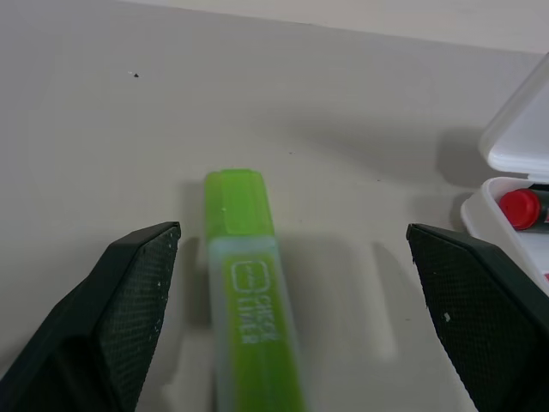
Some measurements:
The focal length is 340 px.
the lid at (x=235, y=192) vs the lime-green highlighter farther: the lid
the lid at (x=235, y=192) width (real): 0.020 m
